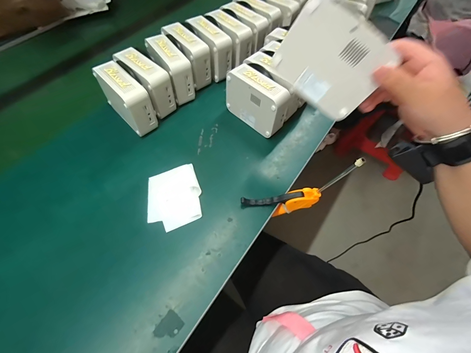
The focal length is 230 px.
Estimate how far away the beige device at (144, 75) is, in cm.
48.5
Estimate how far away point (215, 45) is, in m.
0.518
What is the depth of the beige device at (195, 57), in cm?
53.0
